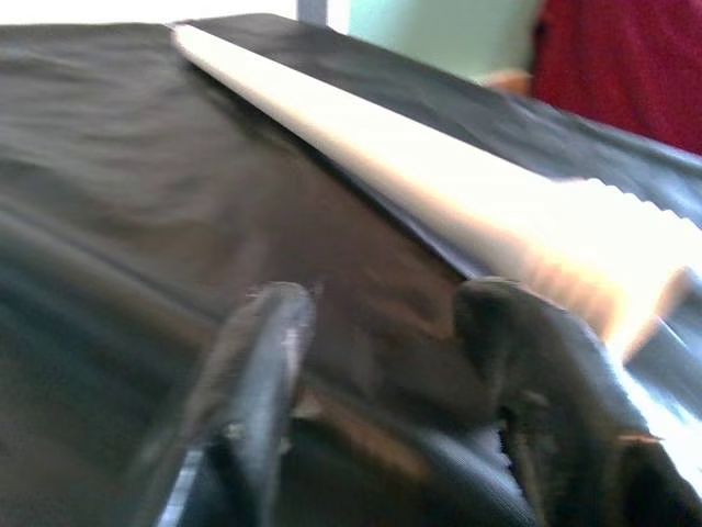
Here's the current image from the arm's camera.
Q1. From this vantage point, how far off is the surface at <32, 47>?
1: 15 cm
2: 7 cm
3: 3 cm
4: 33 cm
A1. 4

Q2. Is the surface at <402, 194> less than 10 cm away from where the picture was taken?
1: No
2: Yes
A2. 1

Q3. How much distance separates the camera from the surface at <623, 172>?
1: 20 cm
2: 7 cm
3: 12 cm
A3. 1

Q4. What's the z-distance of the surface at <581, 224> from the camera?
1: 16 cm
2: 48 cm
3: 9 cm
4: 28 cm
A4. 3

